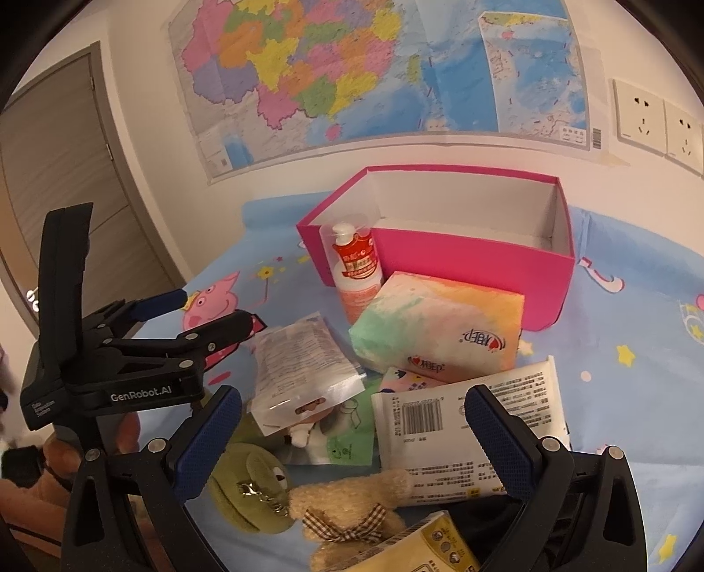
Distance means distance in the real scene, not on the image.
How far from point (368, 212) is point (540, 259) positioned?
292 millimetres

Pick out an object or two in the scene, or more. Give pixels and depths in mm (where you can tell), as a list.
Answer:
- yellow pack (431, 550)
- green plush (251, 484): 123 mm
- white pump bottle (359, 273): 227 mm
- tan bear plush (352, 511): 127 mm
- empty pink box (462, 264): 216 mm
- white wipes pack (444, 448): 142 mm

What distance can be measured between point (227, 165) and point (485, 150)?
63.4 cm

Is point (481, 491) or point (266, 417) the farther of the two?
point (266, 417)

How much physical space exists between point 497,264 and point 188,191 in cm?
104.7

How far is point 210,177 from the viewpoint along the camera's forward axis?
2.233 feet

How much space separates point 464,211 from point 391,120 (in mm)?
181

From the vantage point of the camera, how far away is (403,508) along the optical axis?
140 mm

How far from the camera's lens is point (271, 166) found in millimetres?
533

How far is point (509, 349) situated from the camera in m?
0.161

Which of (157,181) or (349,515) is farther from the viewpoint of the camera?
(157,181)

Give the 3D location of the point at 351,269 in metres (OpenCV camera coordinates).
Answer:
(-0.002, -0.033, 0.225)

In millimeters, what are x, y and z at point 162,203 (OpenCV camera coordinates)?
(-954, -527, 1024)

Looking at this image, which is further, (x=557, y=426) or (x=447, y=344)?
(x=447, y=344)

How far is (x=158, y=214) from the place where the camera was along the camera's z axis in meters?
1.100

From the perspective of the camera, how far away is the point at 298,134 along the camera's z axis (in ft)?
1.445

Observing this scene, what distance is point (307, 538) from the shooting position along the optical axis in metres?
0.117

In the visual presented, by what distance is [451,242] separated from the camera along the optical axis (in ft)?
0.682
